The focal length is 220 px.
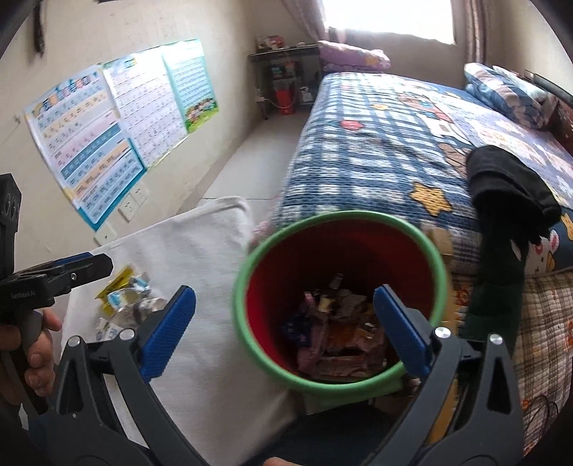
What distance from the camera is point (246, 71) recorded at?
1.679 m

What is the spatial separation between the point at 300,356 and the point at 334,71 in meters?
2.009

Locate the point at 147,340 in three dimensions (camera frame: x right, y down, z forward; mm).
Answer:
(-52, 43, 62)

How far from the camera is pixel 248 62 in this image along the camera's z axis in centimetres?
167.9

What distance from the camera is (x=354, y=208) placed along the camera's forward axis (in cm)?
35.1

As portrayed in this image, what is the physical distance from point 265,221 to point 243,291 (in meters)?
0.173

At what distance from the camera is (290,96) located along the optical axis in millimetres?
1988

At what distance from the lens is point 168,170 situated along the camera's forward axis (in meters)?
1.031

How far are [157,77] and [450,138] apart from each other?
1.320 meters

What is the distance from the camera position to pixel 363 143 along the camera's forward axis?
516mm

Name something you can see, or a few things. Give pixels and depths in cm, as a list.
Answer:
- white cloth (201, 251): 40.6 cm
- bed (394, 143): 50.4 cm
- bin (340, 298): 35.7 cm

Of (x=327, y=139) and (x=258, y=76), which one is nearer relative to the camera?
(x=327, y=139)

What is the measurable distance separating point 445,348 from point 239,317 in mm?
206

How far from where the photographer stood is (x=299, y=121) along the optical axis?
76.04 inches

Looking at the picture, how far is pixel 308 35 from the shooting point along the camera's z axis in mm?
1634

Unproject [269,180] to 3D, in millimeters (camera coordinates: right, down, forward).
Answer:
(-93, -269, 1323)

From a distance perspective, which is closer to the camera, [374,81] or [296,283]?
[296,283]

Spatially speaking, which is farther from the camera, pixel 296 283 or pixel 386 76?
pixel 386 76
